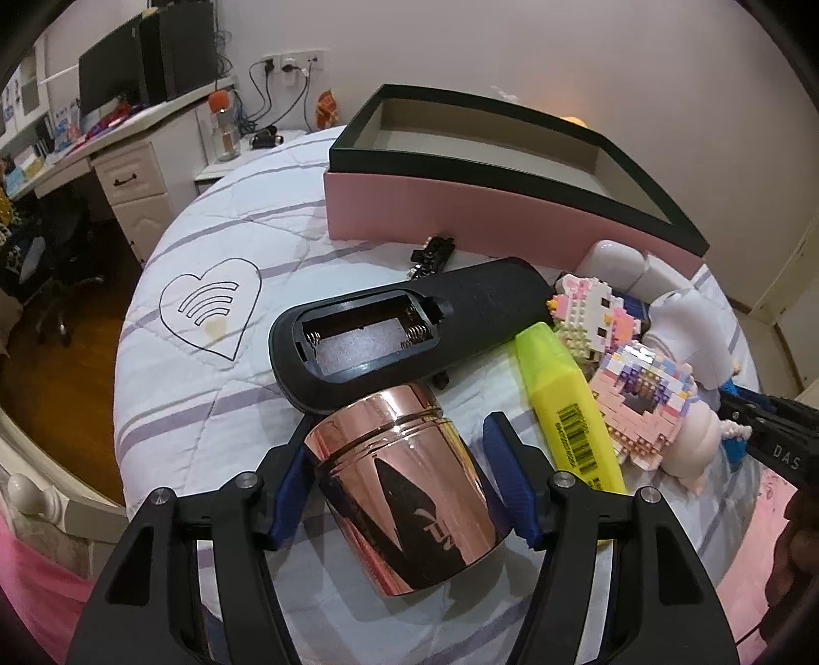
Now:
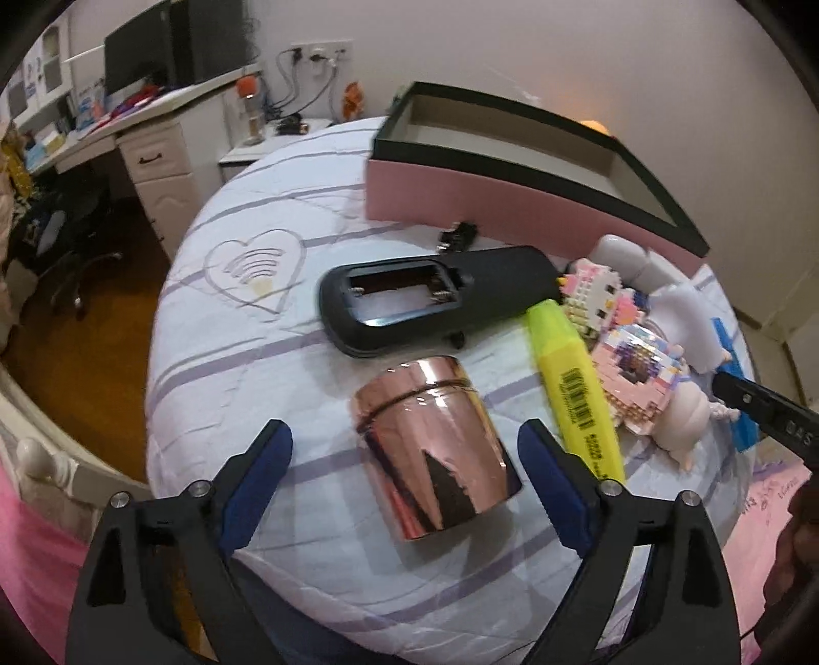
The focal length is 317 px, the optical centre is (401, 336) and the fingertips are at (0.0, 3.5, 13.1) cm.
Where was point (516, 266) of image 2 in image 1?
[500, 286]
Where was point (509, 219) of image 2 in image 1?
[490, 229]
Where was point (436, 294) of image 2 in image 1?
[411, 331]
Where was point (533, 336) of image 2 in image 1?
[523, 368]
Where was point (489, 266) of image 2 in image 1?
[470, 289]
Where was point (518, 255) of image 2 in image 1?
[502, 271]
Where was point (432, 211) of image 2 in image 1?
[403, 226]
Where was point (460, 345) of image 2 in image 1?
[443, 386]
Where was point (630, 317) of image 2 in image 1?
[627, 329]
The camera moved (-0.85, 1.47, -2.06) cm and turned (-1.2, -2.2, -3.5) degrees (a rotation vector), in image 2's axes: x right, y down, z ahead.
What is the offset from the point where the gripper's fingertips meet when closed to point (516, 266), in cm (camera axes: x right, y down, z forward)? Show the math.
Match in image 1: (500, 286)
Lens distortion: too large to triangulate
Depth by eye ≈ 16.5 cm
Right of the camera ≈ 6.4 cm
Down from the camera ≈ -3.9 cm
From the fingertips = (right, down, depth) - fingertips = (6.4, -3.9, 16.5) - (0.0, 3.5, 13.1) = (6.4, -7.4, 3.4) cm
Would the fingertips close on that exact spot? no
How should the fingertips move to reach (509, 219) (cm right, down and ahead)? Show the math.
Match in image 1: (490, 229)
Lens distortion: small
With the camera's turn undone = (490, 229) rotated by (1.2, 2.2, 3.5) degrees = (511, 226)
Disparity in y = 226 - 219 = 7 px, too small to triangulate
Depth by eye ≈ 18.9 cm
Right of the camera ≈ 7.1 cm
Down from the camera ≈ -7.7 cm
From the fingertips = (right, down, depth) - fingertips = (7.1, -7.7, 18.9) - (0.0, 3.5, 13.1) = (7.1, -11.2, 5.8) cm
Would the fingertips close on that exact spot? no
